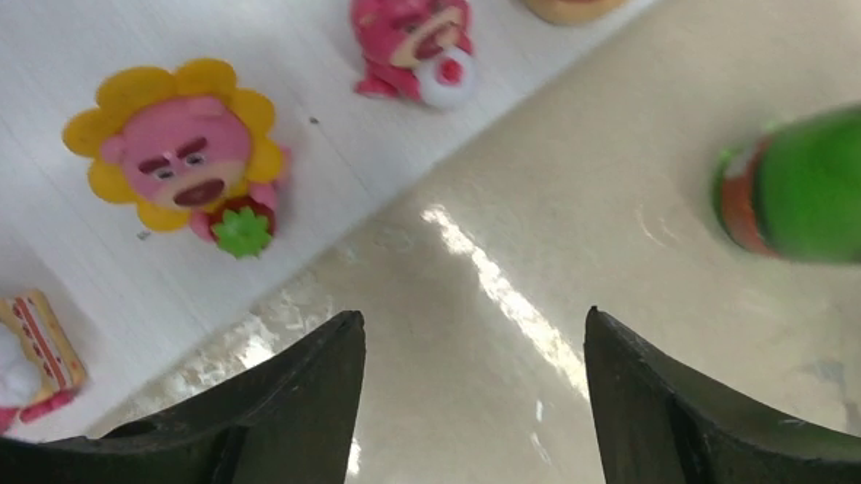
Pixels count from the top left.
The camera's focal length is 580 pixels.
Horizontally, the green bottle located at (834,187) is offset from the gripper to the right.
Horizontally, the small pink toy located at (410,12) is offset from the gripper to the left.
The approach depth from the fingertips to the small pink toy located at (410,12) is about 7.6 cm.
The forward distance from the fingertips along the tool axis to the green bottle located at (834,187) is 7.6 cm.
